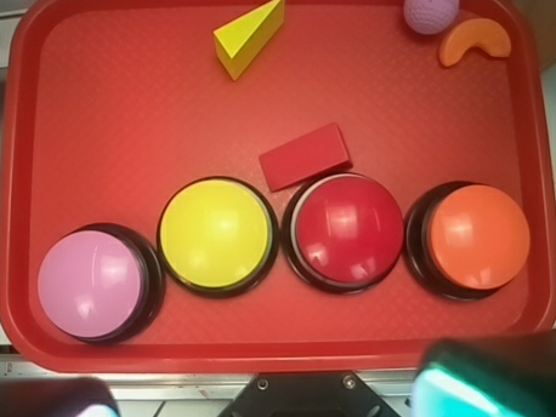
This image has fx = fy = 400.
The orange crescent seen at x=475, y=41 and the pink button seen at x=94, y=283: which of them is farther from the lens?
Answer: The orange crescent sits farther back.
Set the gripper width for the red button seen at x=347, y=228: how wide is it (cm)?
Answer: About 7.8 centimetres, judging by the image.
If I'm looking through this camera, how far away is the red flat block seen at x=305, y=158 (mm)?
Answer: Roughly 290 millimetres.
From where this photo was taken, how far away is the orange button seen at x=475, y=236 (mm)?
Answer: About 263 millimetres.
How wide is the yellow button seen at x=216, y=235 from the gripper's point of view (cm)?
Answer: Somewhere near 7.9 centimetres.
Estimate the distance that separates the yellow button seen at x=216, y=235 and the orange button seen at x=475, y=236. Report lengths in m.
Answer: Approximately 0.172 metres.
